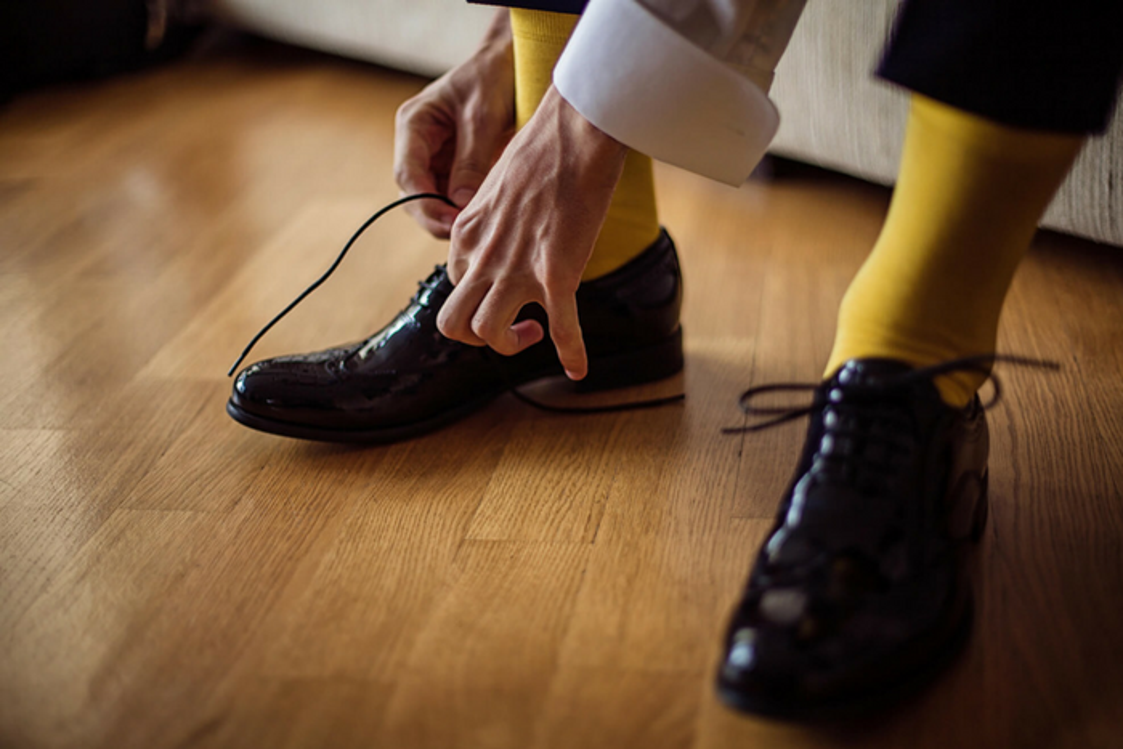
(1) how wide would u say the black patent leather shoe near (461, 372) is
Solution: roughly 8.9 cm
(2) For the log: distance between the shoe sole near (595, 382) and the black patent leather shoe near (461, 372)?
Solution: Roughly 9.0 cm.
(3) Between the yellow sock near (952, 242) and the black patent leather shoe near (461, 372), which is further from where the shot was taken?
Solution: The black patent leather shoe is farther.
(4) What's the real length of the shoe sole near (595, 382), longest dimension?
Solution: That's around 28.6 cm.
